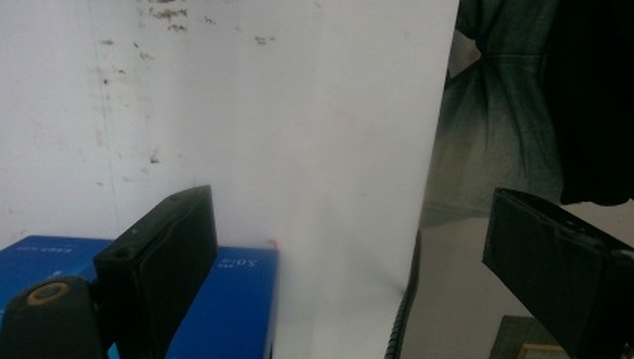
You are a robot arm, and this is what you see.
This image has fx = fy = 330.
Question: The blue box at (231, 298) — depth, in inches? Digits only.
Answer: 10

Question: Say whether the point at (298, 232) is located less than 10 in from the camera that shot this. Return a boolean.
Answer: False

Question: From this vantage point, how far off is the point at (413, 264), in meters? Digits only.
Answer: 0.35

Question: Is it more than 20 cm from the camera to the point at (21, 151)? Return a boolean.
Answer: True

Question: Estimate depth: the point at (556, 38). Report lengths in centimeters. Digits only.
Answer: 36

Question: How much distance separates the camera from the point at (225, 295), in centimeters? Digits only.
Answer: 25

